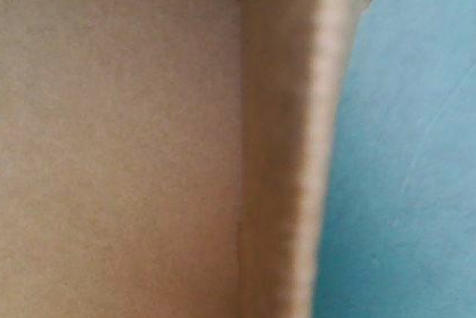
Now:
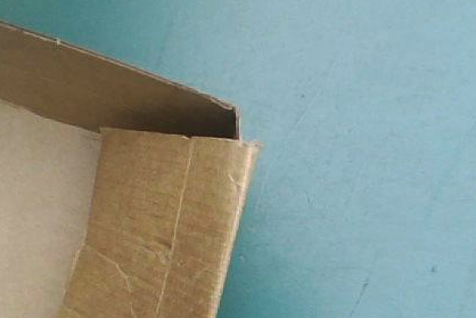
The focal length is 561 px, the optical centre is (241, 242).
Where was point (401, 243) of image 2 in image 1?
out of view
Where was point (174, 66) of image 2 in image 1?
out of view
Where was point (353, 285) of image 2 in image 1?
out of view
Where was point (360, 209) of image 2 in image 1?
out of view
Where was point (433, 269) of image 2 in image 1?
out of view
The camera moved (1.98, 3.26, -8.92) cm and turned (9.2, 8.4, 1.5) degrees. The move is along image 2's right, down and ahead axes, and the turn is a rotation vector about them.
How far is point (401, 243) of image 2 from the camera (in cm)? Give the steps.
In image 1: out of view, so can't triangulate
Estimated depth ≈ 30.2 cm
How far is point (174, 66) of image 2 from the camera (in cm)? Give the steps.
In image 1: out of view, so can't triangulate
Estimated depth ≈ 29.6 cm
